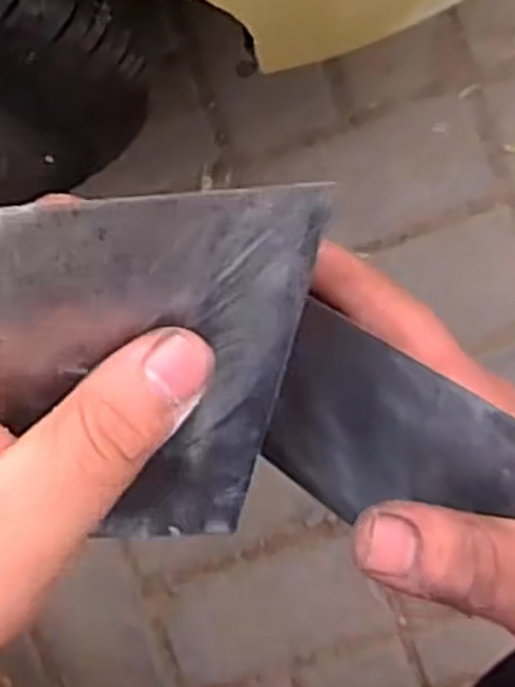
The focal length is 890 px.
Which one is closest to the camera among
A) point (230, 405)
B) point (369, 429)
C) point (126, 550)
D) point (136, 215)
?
point (136, 215)

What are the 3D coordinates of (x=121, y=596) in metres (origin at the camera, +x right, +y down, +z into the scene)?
(-0.116, 0.217, 0.739)

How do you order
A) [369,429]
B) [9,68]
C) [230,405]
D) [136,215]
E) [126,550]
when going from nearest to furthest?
[136,215]
[230,405]
[369,429]
[9,68]
[126,550]

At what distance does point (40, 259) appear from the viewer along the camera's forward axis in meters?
0.18

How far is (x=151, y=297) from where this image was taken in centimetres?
19.9

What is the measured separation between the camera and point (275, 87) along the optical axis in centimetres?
73.0

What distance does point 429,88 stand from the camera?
752mm

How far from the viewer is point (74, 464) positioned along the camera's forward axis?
0.19m

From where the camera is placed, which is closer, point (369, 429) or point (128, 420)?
point (128, 420)

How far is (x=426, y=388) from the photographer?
0.24 meters

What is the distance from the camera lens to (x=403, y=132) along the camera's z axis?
2.452ft

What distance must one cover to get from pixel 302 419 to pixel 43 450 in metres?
0.12

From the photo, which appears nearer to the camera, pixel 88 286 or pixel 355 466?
pixel 88 286

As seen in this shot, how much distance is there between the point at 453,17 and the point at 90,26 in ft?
1.59

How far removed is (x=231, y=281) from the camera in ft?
0.67

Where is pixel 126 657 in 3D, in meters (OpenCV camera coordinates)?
(-0.113, 0.272, 0.743)

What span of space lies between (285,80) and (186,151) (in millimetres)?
96

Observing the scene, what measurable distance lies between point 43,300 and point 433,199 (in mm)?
591

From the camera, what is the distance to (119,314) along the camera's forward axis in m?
0.20

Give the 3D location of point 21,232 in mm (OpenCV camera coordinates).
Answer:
(-46, -22, 173)

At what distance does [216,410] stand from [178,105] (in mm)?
534

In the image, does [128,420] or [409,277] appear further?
[409,277]

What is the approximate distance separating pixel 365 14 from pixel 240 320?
244mm
